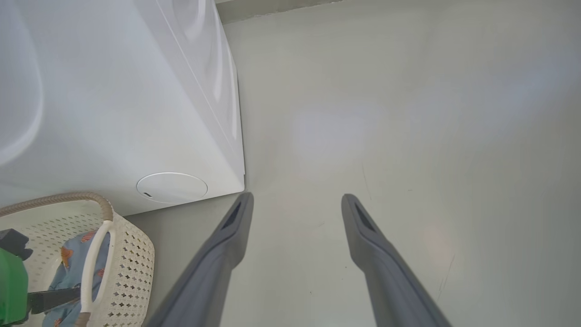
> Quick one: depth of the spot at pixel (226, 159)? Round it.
The spot at pixel (226, 159) is at a depth of 31 centimetres.
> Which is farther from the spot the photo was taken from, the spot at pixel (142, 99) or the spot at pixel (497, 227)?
From the camera's viewpoint, the farther of the spot at pixel (142, 99) and the spot at pixel (497, 227) is the spot at pixel (497, 227).
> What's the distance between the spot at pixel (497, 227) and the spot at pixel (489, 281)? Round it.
The segment joining the spot at pixel (497, 227) and the spot at pixel (489, 281) has a length of 8 centimetres.
